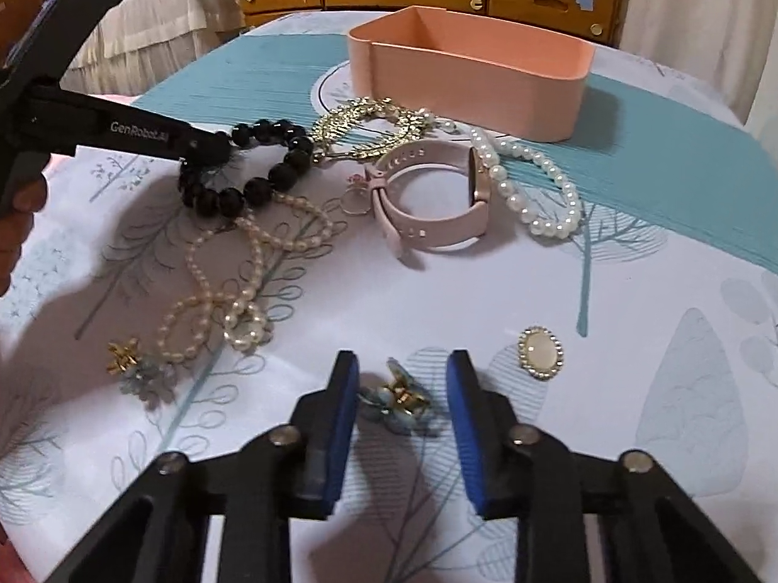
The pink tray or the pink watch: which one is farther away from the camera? It's the pink tray.
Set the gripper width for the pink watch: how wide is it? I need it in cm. roughly 5cm
